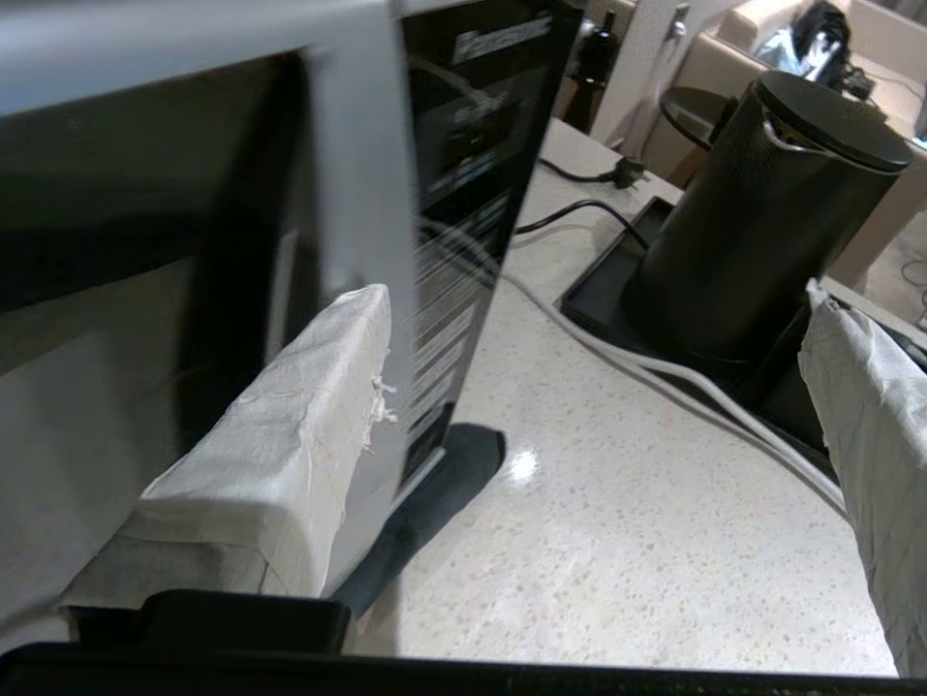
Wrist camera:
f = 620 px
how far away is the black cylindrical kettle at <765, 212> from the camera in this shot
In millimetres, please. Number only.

424

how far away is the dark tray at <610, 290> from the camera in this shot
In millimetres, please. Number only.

537

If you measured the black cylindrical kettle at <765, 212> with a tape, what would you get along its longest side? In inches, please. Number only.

8.5

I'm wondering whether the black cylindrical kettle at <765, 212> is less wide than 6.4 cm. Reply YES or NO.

NO

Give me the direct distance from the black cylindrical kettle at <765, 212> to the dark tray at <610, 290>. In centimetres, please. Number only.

15.2

